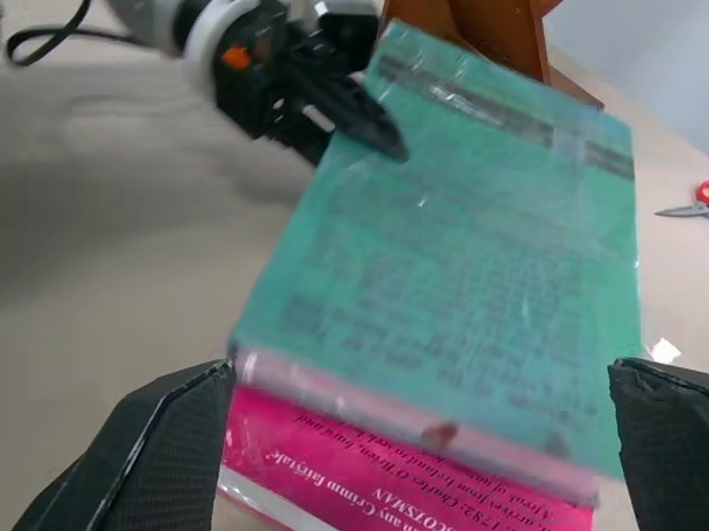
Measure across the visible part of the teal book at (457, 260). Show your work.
True size: about 15.5 cm
Edges: (306, 194), (639, 339)
Apparent size = sqrt((639 - 306)^2 + (339 - 194)^2) = 363 px
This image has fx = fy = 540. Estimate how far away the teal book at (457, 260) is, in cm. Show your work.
Distance = focal length * true size / apparent size = 540 * 15.5 / 363 = 23.1 cm
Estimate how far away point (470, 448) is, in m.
0.192
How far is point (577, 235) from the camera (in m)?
0.256
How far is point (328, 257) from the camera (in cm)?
21.3
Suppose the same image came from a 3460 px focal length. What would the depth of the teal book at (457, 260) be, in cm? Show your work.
Distance = focal length * true size / apparent size = 3460 * 15.5 / 363 = 147.7 cm
